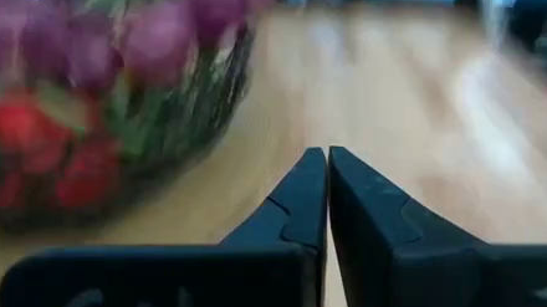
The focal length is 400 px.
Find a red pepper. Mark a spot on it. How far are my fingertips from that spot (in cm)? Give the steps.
Where the fingertips would meet: pixel (324, 166), depth: about 11.0 cm
Red pepper: pixel (88, 183), depth: about 24.8 cm
Forward = object depth - fingertip depth = 24.8 - 11.0 = 13.8 cm
Right of the fingertips: about -13.3 cm
Down from the fingertips: about 3.5 cm
Straight-line distance = sqrt(forward^2 + right^2 + down^2) = sqrt(13.8^2 + (-13.3)^2 + 3.5^2) = 19.5 cm
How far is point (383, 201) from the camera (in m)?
0.07
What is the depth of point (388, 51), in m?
0.56
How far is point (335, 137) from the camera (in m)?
0.38
